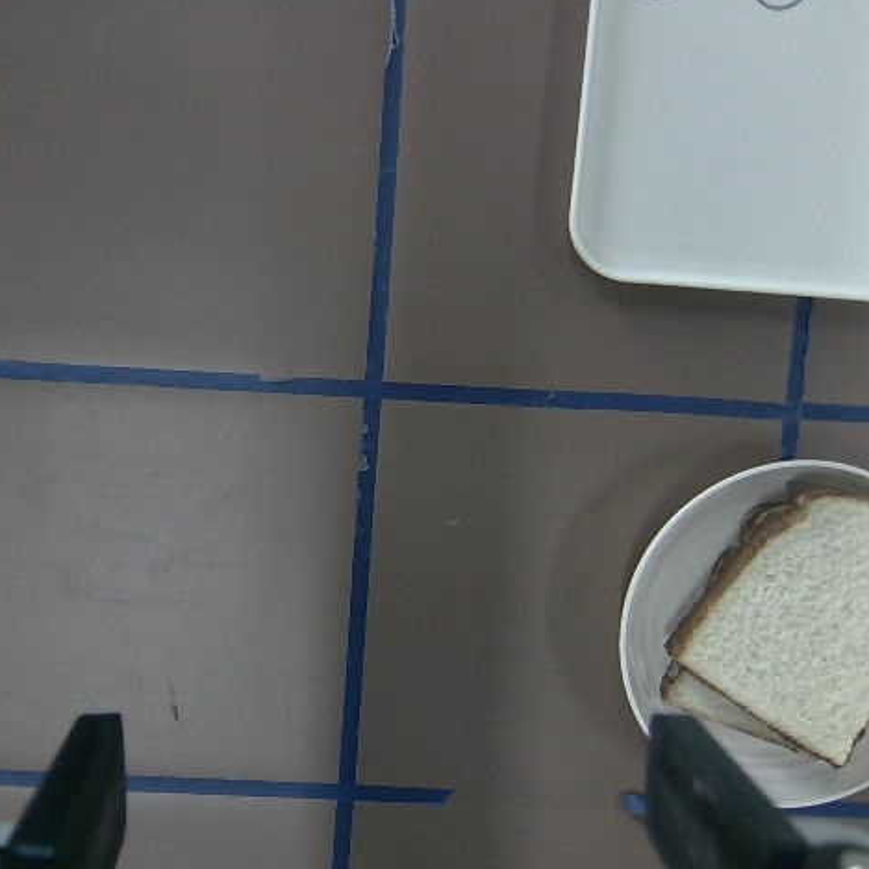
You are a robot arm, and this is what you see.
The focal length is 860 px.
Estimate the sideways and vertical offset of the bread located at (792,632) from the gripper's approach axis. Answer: 24.6 cm to the right, 8.8 cm down
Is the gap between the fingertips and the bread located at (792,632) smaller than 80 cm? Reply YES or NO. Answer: YES
